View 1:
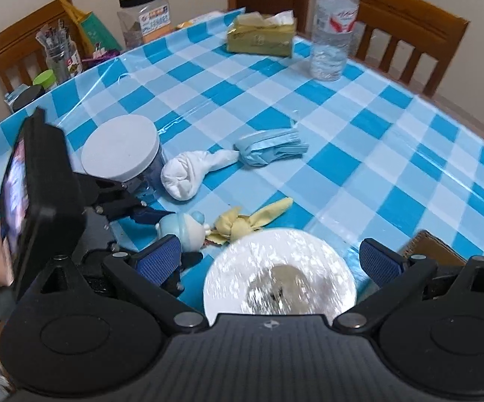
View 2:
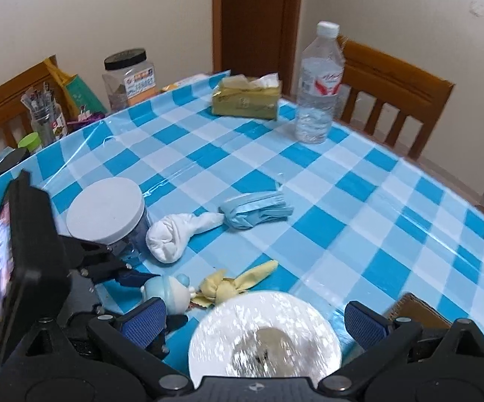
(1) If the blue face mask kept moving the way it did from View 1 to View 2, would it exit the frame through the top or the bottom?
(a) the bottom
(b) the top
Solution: (a) the bottom
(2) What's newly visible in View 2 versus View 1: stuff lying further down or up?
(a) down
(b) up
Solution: (b) up
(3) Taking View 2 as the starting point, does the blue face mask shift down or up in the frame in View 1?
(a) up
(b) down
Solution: (a) up
